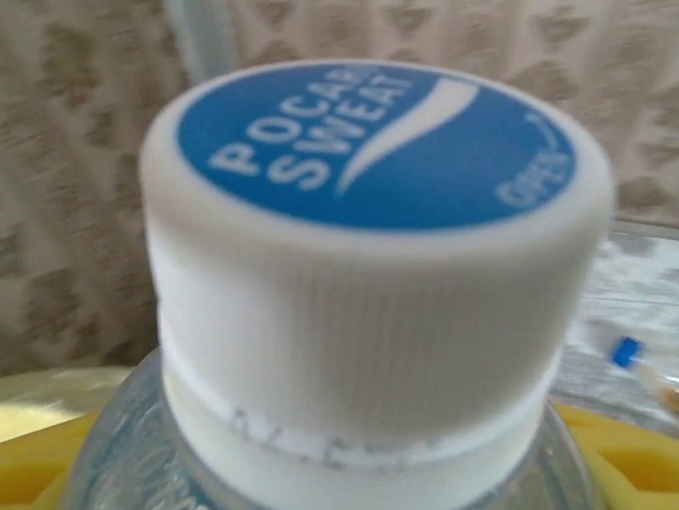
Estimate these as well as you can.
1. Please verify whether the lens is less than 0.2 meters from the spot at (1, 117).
No.
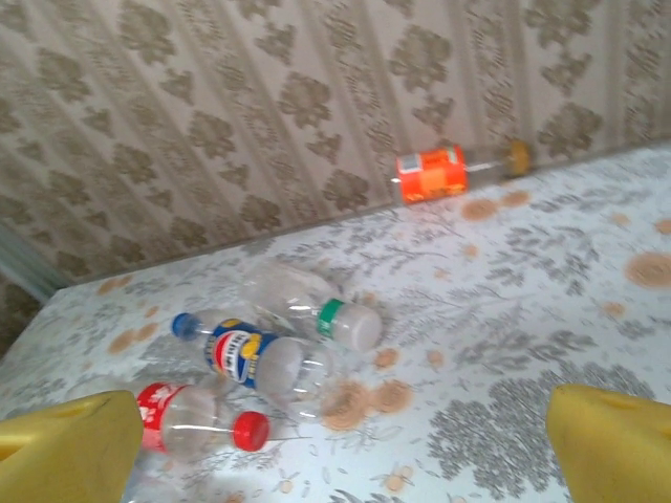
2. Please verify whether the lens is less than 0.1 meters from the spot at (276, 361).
No.
